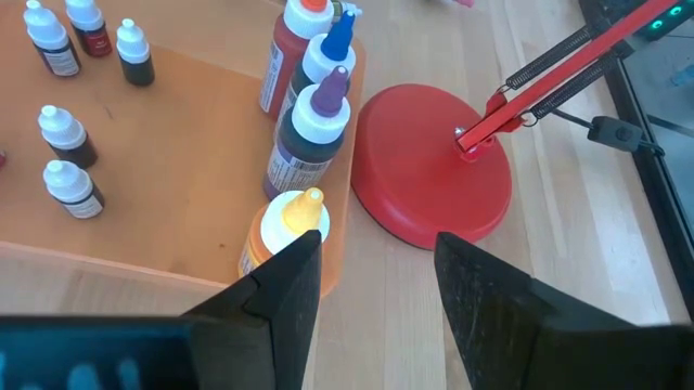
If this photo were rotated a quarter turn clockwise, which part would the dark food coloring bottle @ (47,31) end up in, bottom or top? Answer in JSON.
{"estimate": "top"}
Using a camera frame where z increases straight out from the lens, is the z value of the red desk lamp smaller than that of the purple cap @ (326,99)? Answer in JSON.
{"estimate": "no"}
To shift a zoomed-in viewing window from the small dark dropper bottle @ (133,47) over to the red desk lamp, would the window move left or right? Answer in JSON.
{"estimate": "right"}
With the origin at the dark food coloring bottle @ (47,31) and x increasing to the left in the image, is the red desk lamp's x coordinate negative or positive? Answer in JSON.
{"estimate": "negative"}
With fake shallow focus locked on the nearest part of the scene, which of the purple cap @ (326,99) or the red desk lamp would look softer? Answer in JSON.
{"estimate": "the red desk lamp"}
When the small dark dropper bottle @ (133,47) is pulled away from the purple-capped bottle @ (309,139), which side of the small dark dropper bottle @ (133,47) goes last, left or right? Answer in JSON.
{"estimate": "right"}
